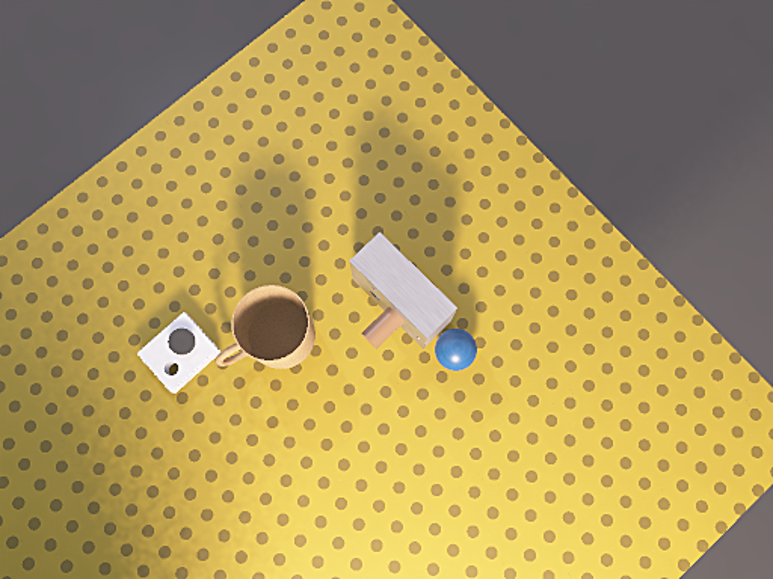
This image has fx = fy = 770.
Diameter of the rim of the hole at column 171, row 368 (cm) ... 2.0 centimeters
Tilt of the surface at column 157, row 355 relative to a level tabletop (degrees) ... 0°
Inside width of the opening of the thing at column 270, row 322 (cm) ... 9.4 centimeters
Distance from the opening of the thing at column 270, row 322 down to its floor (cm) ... 10.3 centimeters
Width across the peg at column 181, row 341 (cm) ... 3.6 centimeters
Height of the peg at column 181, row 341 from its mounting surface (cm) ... 0.8 centimeters
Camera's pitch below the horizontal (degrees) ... 78°
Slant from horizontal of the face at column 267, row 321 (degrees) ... 0°
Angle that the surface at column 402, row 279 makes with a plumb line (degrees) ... 90°
